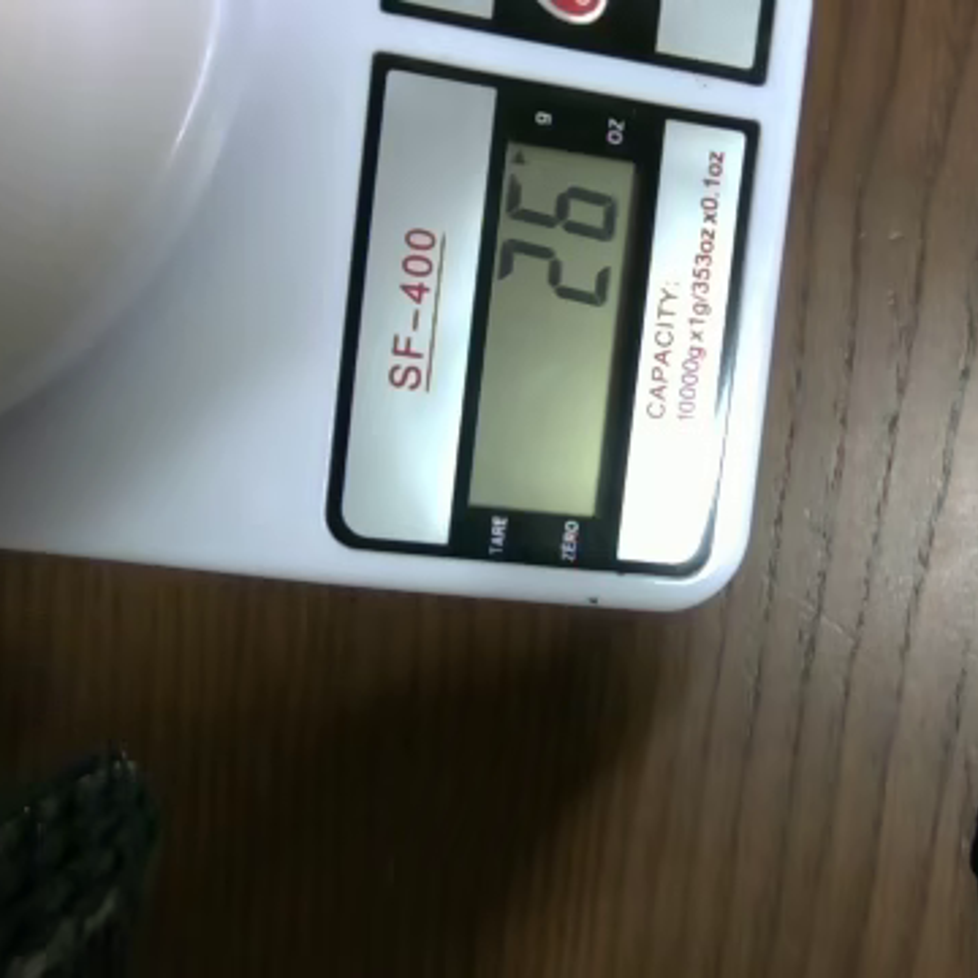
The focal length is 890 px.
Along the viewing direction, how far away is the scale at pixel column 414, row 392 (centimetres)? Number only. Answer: 12.5
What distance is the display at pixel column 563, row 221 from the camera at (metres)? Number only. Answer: 0.127
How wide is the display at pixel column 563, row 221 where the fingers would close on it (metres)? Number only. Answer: 0.018
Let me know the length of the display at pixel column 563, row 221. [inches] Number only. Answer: 2.0
